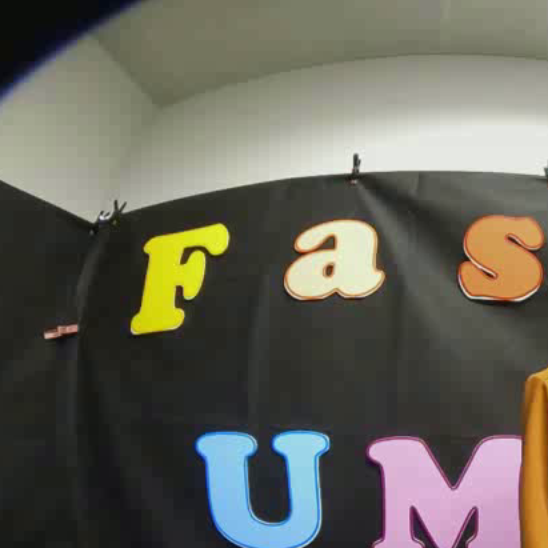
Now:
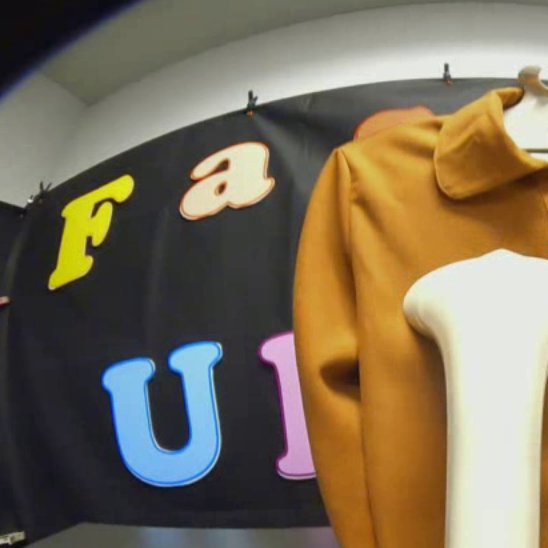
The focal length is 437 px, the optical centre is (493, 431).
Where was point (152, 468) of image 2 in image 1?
[246, 534]
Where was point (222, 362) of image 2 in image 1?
[328, 453]
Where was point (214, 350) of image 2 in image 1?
[321, 441]
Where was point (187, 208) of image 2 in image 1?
[293, 285]
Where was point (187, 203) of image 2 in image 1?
[292, 278]
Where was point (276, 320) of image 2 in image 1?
[384, 424]
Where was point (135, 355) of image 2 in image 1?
[235, 428]
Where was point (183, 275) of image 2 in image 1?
[290, 360]
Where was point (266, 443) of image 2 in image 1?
[364, 529]
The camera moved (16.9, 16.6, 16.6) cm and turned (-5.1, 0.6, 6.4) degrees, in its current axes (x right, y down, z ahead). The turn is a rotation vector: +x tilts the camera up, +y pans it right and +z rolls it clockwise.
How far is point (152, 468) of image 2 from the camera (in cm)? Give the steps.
Match in image 1: (246, 534)
Lens distortion: too large to triangulate
Depth ≈ 70.1 cm
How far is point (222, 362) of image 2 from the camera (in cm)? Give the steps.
Match in image 1: (328, 453)
Lens distortion: too large to triangulate
Depth ≈ 72.8 cm
